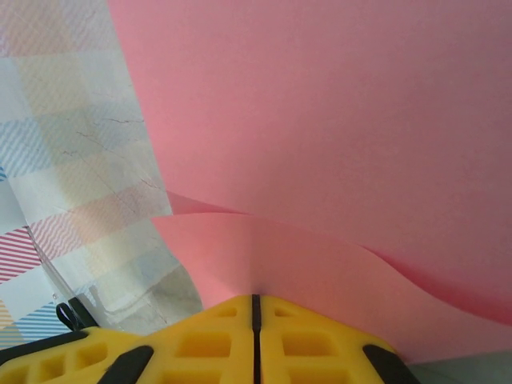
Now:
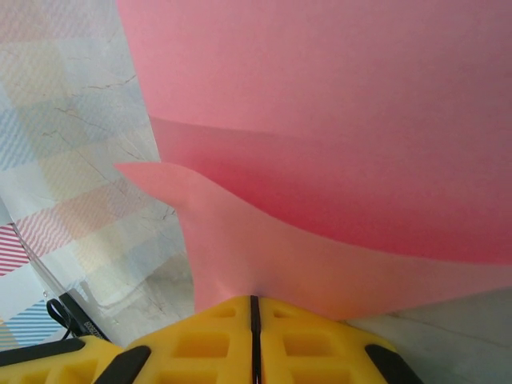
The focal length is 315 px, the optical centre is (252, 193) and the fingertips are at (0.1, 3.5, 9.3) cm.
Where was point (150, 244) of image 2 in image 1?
[155, 253]
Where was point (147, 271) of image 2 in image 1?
[153, 280]
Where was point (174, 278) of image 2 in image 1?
[179, 295]
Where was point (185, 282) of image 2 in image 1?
[189, 299]
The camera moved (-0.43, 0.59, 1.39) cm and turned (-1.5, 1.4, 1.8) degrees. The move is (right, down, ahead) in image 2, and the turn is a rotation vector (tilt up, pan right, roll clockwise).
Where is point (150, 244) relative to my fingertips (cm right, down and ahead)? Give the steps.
Same point in image 1: (155, 253)
Lens distortion: small
Corrected for the turn = (155, 253) rotated by (1.5, -1.4, -1.8) degrees = (149, 248)
Shift in y = 248 - 244 = 4 px, too small to triangulate
Estimated depth ~ 13.3 cm
Right of the camera = (x - centre x) * depth / focal length = (150 - 252) * 13.3 / 315 = -4.3 cm
Down from the camera = (y - centre y) * depth / focal length = (244 - 193) * 13.3 / 315 = 2.2 cm
From the fingertips = (right, down, depth) - fingertips = (-4.3, 2.2, 13.3) - (0.1, 3.5, 9.3) = (-4.4, -1.3, 4.0) cm
Would the fingertips close on that exact spot? no
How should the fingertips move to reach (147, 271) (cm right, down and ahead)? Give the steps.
Same point in image 1: (153, 280)
Lens distortion: small
Corrected for the turn = (153, 280) rotated by (1.5, -1.4, -1.8) degrees = (148, 275)
Shift in y = 275 - 271 = 4 px, too small to triangulate
Estimated depth ~ 15.0 cm
Right of the camera = (x - centre x) * depth / focal length = (147 - 252) * 15.0 / 315 = -5.0 cm
Down from the camera = (y - centre y) * depth / focal length = (271 - 193) * 15.0 / 315 = 3.7 cm
From the fingertips = (right, down, depth) - fingertips = (-5.0, 3.7, 15.0) - (0.1, 3.5, 9.3) = (-5.1, 0.2, 5.7) cm
Would the fingertips close on that exact spot? no
